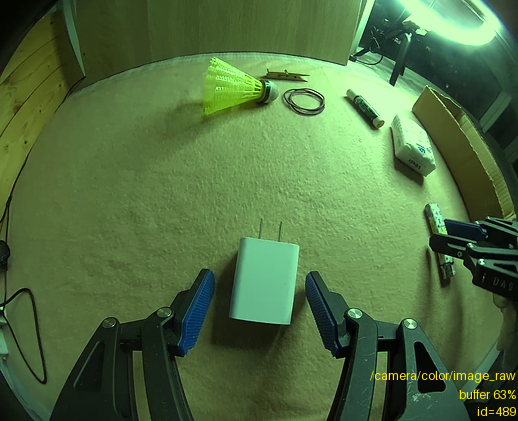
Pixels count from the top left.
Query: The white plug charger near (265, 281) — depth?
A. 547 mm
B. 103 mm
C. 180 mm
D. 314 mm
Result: B
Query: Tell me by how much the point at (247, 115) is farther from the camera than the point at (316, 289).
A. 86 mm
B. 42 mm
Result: A
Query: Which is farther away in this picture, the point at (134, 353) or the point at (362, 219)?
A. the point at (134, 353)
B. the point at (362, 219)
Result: B
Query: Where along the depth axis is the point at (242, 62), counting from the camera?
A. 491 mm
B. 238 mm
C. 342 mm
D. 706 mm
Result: B
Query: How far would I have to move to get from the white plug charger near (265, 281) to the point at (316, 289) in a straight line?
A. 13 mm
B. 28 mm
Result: B
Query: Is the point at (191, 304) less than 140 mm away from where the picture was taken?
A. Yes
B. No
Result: A
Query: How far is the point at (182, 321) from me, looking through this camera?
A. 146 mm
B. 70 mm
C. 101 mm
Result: B
